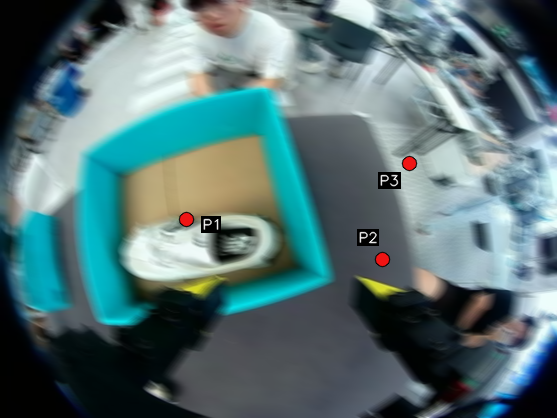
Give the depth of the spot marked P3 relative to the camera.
Roughly 1508 mm.

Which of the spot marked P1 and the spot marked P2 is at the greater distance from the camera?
The spot marked P2 is more distant.

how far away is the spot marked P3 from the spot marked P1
Best guess: 1906 mm.

